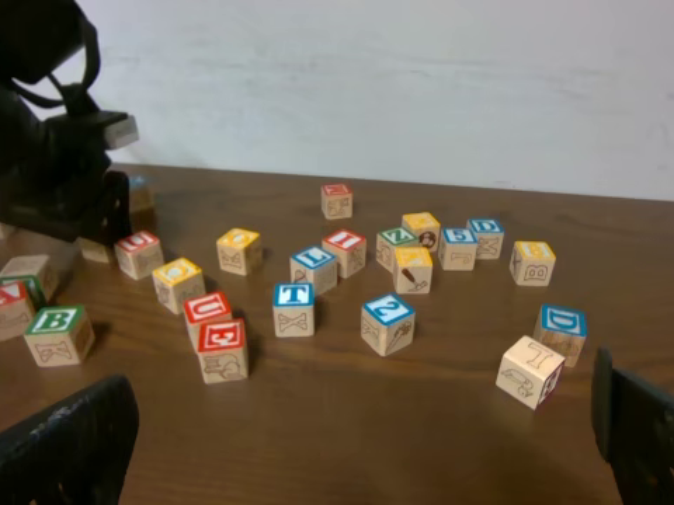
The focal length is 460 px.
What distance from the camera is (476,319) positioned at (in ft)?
1.226

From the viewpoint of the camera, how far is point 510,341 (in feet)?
1.154

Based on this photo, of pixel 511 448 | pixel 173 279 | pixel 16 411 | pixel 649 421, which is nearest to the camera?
pixel 649 421

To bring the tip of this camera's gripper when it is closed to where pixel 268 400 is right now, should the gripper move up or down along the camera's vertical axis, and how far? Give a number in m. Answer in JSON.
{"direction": "down", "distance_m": 0.064}

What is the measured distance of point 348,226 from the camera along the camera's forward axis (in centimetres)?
50.8

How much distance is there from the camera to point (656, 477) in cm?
8.0

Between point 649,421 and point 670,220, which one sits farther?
point 670,220

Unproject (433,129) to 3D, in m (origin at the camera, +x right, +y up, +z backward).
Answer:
(0.123, 0.156, -0.573)

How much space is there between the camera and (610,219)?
527mm

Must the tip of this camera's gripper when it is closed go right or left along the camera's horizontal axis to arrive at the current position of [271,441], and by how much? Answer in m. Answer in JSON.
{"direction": "left", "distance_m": 0.044}

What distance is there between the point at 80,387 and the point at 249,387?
114 millimetres

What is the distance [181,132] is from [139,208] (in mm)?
145

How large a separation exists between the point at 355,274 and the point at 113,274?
225 mm

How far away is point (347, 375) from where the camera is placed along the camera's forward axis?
1.063ft

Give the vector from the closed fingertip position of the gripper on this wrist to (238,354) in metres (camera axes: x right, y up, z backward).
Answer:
(-0.070, -0.033, -0.214)

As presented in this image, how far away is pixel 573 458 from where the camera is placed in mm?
265

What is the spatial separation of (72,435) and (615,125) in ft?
2.054

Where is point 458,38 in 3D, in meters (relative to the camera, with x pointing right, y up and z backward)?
(0.141, 0.248, -0.517)

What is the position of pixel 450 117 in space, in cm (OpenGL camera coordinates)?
(14.2, 17.0, -56.2)

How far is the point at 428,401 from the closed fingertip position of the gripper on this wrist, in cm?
22.6

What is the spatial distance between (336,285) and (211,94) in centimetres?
33.9

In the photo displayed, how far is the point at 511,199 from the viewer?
57.1cm

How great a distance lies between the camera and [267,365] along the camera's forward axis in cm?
33.3

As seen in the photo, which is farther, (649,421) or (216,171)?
(216,171)

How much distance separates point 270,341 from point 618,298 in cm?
31.0

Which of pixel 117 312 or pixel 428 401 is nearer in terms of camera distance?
pixel 428 401

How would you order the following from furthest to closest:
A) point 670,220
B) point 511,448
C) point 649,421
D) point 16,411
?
point 670,220 > point 16,411 > point 511,448 > point 649,421
